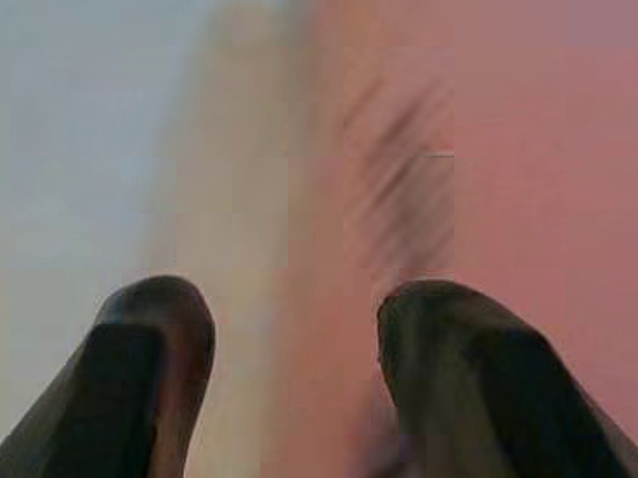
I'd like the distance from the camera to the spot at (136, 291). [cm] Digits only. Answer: 9.1
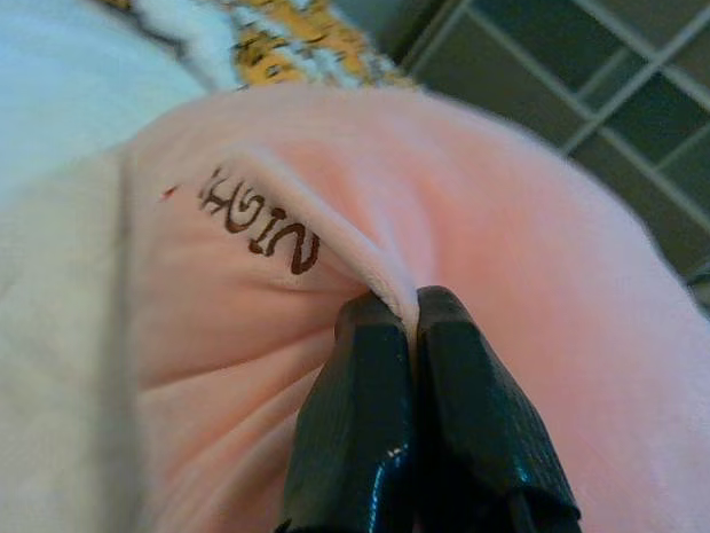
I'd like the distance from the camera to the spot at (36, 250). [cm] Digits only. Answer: 24.5
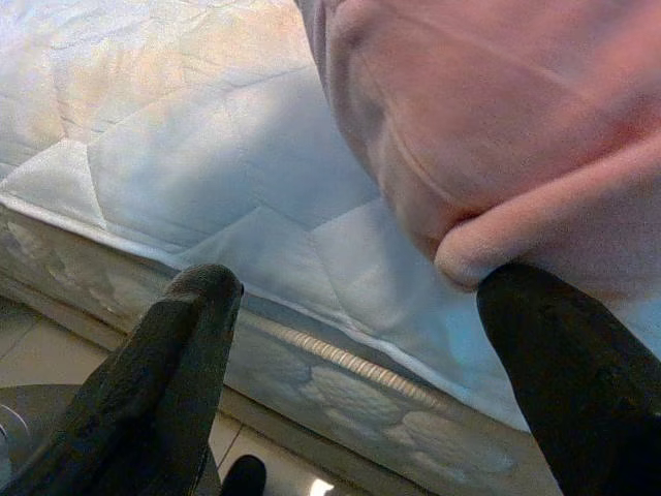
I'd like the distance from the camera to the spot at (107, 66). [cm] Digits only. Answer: 31.8
